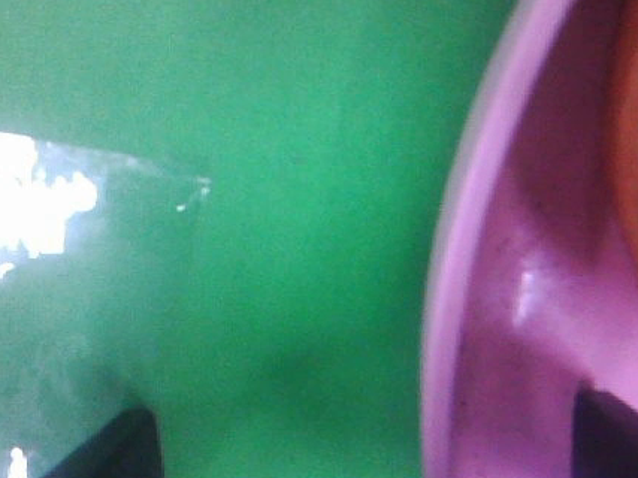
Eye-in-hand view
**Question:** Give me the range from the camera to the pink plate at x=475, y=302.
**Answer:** 10.9 cm

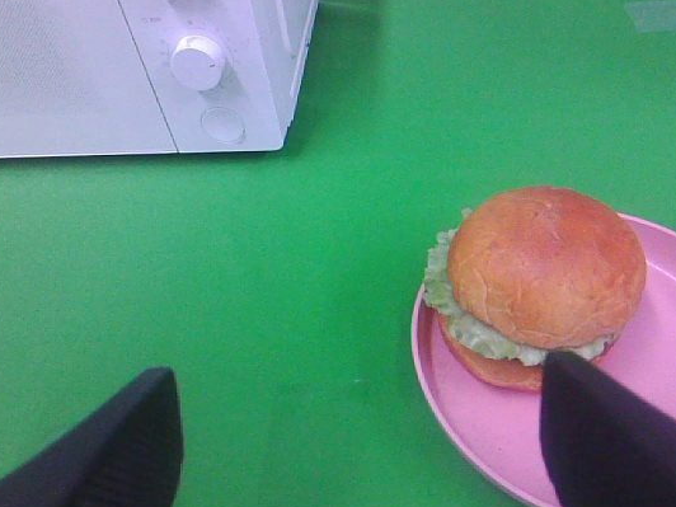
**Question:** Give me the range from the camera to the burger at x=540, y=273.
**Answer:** 32.2 cm

